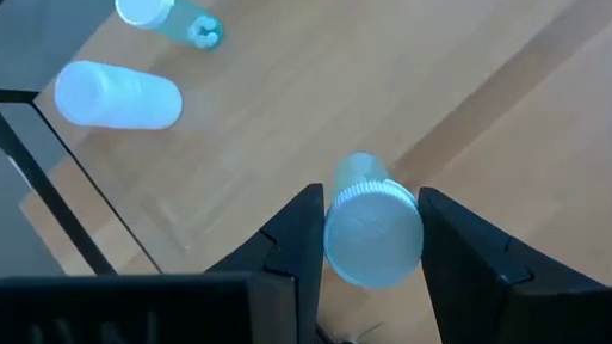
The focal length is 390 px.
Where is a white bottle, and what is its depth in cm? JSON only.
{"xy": [113, 97], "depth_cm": 19.0}
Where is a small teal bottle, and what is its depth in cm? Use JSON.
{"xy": [155, 10], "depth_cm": 17.8}
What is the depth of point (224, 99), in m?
0.238
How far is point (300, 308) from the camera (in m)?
0.064
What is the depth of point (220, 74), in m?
0.238
